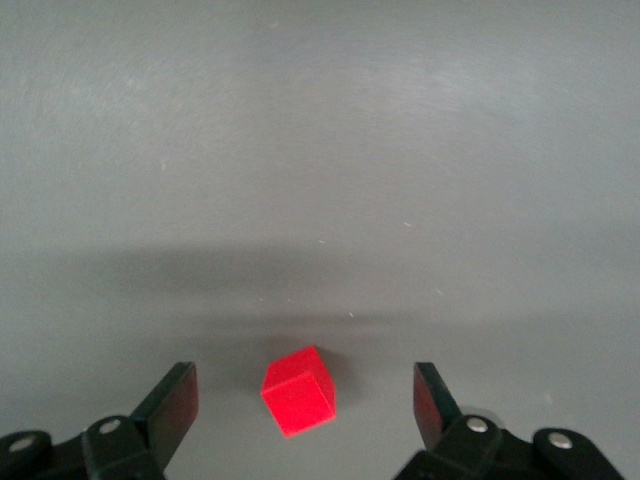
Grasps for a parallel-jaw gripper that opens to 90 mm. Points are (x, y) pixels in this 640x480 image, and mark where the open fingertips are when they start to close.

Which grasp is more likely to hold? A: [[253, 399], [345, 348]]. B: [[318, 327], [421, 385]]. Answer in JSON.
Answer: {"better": "A", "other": "slips"}

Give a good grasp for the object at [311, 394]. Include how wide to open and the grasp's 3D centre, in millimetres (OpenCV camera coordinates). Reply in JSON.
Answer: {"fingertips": [[259, 397], [343, 358]], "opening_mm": 62, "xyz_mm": [-14, 89, 251]}

